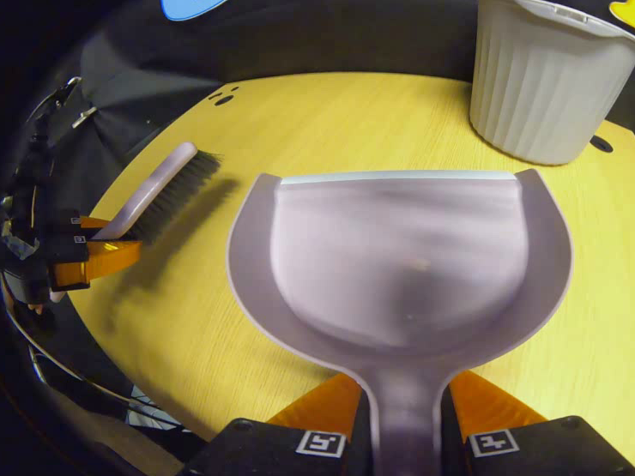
Is the surface at (x=211, y=147) nearer to the camera than the surface at (x=361, y=410), or the other way round? the surface at (x=361, y=410)
how far is it the surface at (x=361, y=410) to the surface at (x=573, y=166)
[cm] No need to be exact. roughly 35 centimetres
Quick one: the desk at (x=626, y=316) or the surface at (x=316, y=147), which is farther out from the camera? the surface at (x=316, y=147)
When you look at this photo, can you tell me which of the two, the surface at (x=573, y=166) or the dustpan at (x=399, y=264), is positioned farther away from the camera that took it? the surface at (x=573, y=166)
How far from the camera would you say the surface at (x=341, y=422) is? [cm] No need to be exact. roughly 8 centimetres
